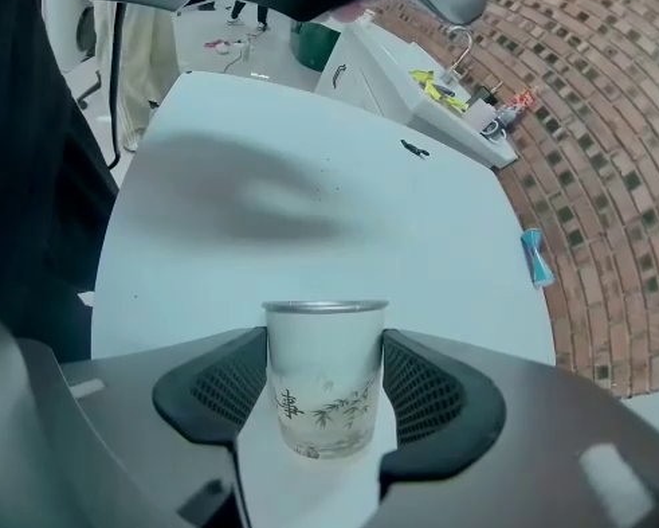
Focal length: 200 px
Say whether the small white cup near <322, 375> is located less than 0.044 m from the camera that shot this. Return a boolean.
false

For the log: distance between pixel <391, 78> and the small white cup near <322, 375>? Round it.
0.64 m

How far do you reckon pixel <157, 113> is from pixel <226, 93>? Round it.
0.09 m

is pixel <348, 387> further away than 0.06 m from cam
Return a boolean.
true

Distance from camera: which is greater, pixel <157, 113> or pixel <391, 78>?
pixel <391, 78>

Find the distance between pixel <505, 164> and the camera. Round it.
0.54 m

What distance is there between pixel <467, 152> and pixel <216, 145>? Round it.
0.67 m

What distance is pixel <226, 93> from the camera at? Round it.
0.18 m

